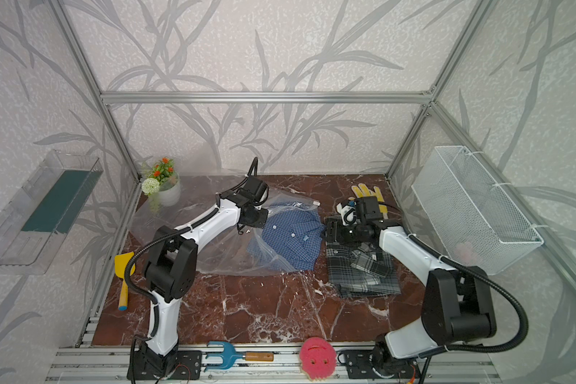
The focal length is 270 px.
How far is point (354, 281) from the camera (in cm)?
88.7
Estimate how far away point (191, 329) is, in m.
0.812
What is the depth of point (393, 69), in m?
0.910
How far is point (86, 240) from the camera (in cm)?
91.4
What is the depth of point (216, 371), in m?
0.744
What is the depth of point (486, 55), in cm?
76.7
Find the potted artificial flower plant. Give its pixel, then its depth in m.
(163, 187), 1.007 m
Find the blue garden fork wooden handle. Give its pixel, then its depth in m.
(231, 357), 0.745 m
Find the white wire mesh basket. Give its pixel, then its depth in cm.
(486, 222), 62.7 cm
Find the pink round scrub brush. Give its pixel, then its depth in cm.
(318, 356), 73.3 cm
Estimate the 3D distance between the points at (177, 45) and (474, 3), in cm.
87.7
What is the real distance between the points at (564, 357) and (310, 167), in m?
0.927
